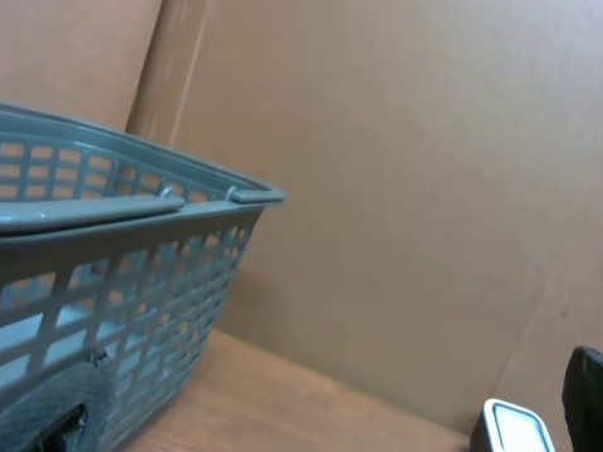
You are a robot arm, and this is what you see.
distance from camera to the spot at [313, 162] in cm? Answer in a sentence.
It's about 67.7 cm away.
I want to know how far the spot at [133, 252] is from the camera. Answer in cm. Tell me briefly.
About 25.0 cm from the camera.
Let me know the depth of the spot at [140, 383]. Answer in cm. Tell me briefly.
Looks like 34.7 cm.
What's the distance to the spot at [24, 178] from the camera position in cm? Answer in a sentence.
The spot at [24, 178] sits about 47.8 cm away.
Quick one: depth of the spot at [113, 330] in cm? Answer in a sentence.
The camera is 27.7 cm from the spot at [113, 330].
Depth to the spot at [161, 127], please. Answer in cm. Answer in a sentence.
I'd say 77.8 cm.
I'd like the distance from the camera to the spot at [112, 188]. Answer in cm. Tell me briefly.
Looks like 54.8 cm.
